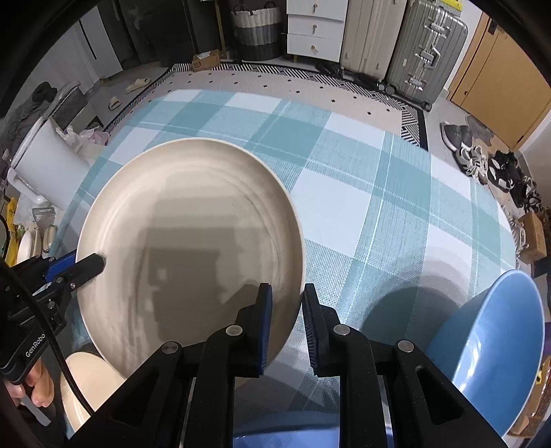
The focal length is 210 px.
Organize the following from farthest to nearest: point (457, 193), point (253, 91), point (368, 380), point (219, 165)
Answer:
point (253, 91) → point (457, 193) → point (219, 165) → point (368, 380)

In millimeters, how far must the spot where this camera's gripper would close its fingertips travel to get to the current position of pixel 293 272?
19

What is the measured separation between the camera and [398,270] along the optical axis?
195mm

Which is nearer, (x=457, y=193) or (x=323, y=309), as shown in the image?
(x=323, y=309)

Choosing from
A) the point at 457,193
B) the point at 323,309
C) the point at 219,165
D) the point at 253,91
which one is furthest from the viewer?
the point at 253,91

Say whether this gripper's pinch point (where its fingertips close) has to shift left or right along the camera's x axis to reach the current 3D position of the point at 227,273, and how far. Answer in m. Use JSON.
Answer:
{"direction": "left", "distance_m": 0.045}

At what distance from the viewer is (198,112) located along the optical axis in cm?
27.7

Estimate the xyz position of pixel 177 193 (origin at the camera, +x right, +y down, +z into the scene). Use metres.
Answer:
(-0.097, -0.039, 0.168)

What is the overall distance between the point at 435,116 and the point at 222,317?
1.73 meters

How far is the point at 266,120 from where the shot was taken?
0.864 ft

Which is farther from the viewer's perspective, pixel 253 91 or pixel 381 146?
pixel 253 91

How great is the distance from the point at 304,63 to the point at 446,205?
1611 mm

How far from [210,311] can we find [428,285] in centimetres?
21.6

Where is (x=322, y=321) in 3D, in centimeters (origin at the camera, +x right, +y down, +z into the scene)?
(1.5, 3.5, 8.3)

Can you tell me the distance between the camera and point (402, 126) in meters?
0.98

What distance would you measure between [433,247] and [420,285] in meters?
0.05

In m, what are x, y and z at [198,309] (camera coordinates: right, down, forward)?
(-0.068, 0.056, 0.147)

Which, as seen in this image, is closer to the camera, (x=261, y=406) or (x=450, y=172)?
(x=261, y=406)

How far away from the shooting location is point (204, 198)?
0.548 ft

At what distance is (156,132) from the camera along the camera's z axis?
0.27 meters

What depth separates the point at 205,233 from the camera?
6.37 inches

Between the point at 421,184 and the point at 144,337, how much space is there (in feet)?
1.15

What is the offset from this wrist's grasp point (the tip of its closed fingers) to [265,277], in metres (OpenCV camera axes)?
(-0.016, -0.007, 0.023)

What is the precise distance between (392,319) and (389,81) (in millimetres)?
1547

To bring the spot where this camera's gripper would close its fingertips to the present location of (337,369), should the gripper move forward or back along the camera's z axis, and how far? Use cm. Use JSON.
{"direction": "back", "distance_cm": 6.4}

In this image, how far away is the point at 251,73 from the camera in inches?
45.32

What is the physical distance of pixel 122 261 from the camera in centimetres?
15.6
